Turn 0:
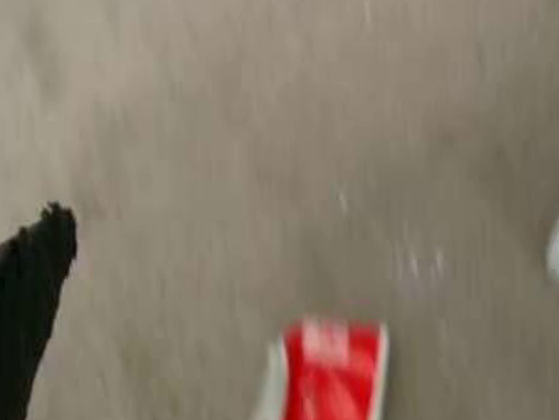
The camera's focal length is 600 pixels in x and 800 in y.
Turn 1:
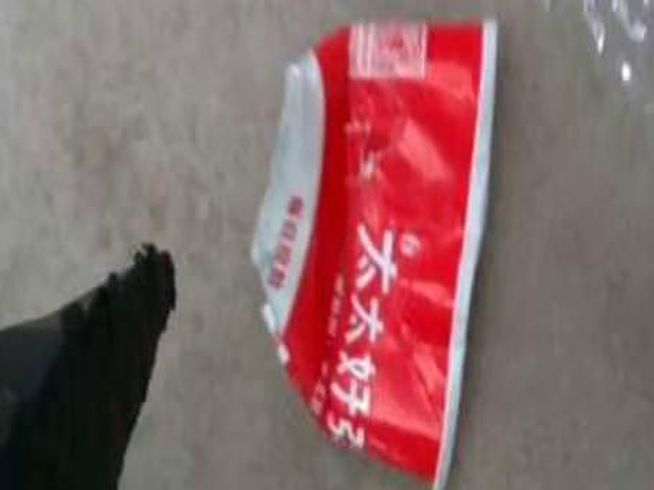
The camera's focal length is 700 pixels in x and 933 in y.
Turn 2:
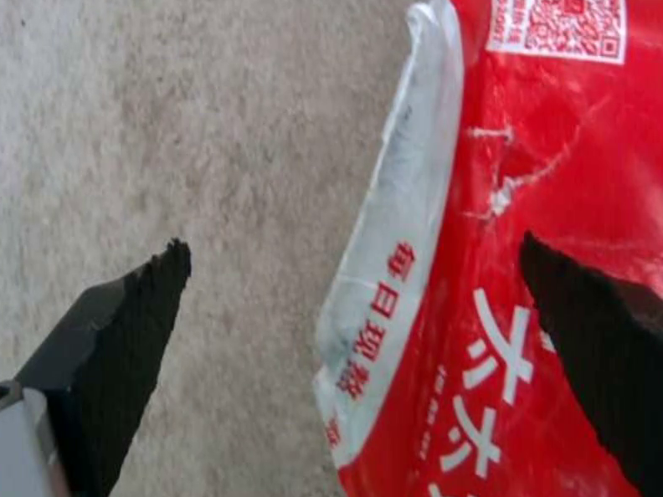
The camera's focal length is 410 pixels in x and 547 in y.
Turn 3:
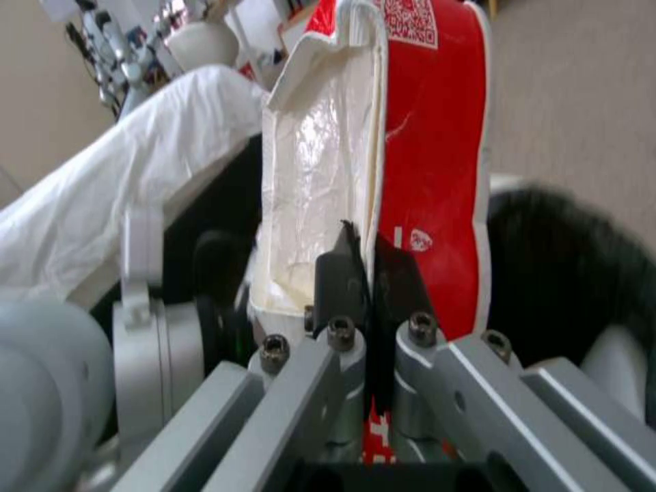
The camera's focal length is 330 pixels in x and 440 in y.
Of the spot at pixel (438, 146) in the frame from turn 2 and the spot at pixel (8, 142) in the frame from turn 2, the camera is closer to the spot at pixel (438, 146) in the frame from turn 2.
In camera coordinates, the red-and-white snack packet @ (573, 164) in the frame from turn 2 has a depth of 11.3 cm.
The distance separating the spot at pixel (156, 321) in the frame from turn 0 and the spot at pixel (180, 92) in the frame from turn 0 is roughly 20.3 cm.
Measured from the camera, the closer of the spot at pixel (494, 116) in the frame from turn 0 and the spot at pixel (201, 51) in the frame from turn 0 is the spot at pixel (494, 116) in the frame from turn 0.
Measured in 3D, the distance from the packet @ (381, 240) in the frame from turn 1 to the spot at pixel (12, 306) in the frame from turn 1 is 25.3 cm.
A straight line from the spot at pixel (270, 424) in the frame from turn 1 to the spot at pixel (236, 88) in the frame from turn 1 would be 13.8 cm long.
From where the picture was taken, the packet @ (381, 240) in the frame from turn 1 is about 31.7 cm away.
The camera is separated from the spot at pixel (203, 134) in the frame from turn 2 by 21.4 cm.
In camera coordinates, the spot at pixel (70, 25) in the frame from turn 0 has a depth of 81.7 cm.
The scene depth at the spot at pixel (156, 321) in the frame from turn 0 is 59.1 cm.
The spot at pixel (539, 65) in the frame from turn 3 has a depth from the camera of 113.9 cm.
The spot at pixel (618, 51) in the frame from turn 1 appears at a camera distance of 28.7 cm.
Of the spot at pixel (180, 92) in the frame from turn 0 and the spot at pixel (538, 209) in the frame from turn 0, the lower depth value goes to the spot at pixel (538, 209) in the frame from turn 0.
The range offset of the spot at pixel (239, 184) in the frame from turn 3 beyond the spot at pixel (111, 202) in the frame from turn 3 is 22.4 cm.
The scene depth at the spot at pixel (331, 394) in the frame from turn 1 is 30.8 cm.
